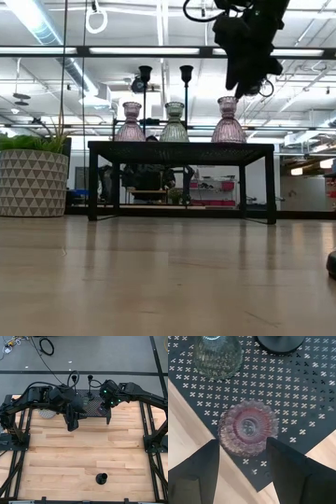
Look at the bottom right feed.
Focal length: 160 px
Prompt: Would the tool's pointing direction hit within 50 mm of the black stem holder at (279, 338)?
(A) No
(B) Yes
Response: A

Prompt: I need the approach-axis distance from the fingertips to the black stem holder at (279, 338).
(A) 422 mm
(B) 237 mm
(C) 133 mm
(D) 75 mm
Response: C

